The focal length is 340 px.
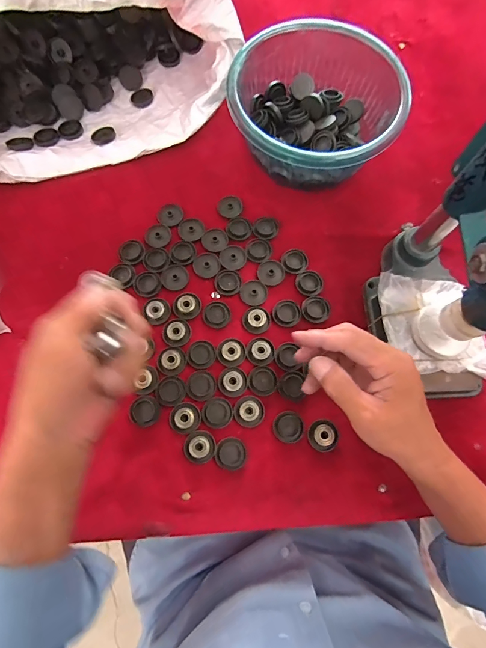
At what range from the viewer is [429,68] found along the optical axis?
53.3 centimetres

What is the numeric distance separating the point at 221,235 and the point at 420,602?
20.80 inches

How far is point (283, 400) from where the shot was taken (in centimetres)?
37.9

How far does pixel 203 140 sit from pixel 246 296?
0.24 meters

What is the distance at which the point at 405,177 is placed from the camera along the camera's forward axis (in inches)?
19.06

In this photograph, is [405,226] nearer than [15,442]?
No

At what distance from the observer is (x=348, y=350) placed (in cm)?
27.9

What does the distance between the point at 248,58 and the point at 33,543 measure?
0.53 m

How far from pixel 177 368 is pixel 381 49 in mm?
457

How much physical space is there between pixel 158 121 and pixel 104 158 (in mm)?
94

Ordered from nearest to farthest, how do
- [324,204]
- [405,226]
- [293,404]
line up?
[293,404], [405,226], [324,204]

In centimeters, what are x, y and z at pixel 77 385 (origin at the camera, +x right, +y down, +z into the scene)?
(-11.6, 4.3, 23.9)

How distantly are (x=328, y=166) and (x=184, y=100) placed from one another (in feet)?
0.83

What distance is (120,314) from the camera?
267mm

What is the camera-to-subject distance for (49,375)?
0.23 metres

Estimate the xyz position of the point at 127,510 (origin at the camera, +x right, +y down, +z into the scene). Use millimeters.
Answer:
(-120, 193, 352)

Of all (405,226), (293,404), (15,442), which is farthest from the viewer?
(405,226)

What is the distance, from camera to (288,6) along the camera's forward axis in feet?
1.91

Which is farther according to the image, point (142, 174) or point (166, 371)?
point (142, 174)

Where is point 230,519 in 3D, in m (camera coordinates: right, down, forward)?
(-0.013, 0.199, 0.345)

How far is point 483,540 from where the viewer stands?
0.924 ft

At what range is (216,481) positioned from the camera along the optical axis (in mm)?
356
